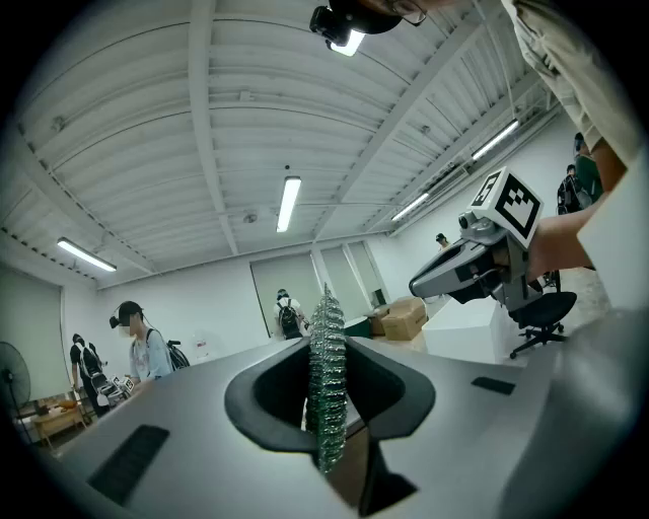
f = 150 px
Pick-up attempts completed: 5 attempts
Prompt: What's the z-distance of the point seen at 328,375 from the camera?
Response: About 0.08 m.

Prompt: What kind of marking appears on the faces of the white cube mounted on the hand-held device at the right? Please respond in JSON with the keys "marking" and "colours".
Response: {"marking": "square fiducial-style pattern", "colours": ["black", "white"]}

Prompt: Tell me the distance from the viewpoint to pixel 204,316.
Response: About 2.38 m.

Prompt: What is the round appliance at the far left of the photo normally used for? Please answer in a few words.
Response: Circulating air for cooling

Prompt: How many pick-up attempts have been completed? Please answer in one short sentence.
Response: A total of 5 attempts have been completed.

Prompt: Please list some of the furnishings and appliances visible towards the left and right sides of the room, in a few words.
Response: Fan, small wooden table, wheeled office chair

